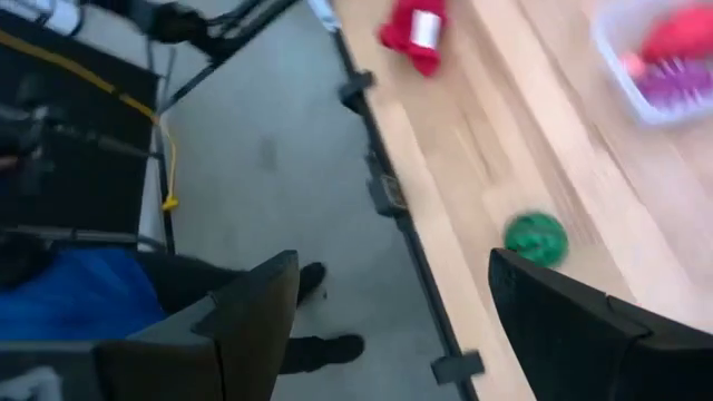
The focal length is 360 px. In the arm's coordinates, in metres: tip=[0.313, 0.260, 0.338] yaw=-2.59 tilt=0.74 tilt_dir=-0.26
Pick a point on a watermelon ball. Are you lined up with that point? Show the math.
Watermelon ball: pixel (536, 235)
Spot straight below the gripper: (533, 259)
Offset right in the image ≈ 0.011 m
Offset up in the image ≈ 0.023 m
Image right, in the arm's axes = (cos(yaw), sin(yaw)) = (cos(-2.59), sin(-2.59)) = (-0.852, -0.524)
Image up, in the arm's axes = (-sin(yaw), cos(yaw)) = (0.524, -0.852)
Move = offset right * image right + offset up * image up = 0.011 * (-0.852, -0.524) + 0.023 * (0.524, -0.852) = (0.003, -0.025) m
New position = tip + move = (0.313, 0.260) + (0.003, -0.025) = (0.316, 0.235) m
Distance to move = sqrt(0.003^2 + (-0.025)^2) = 0.025 m
Lined up (within 0.02 m)? 0.025 >= 0.02, so no
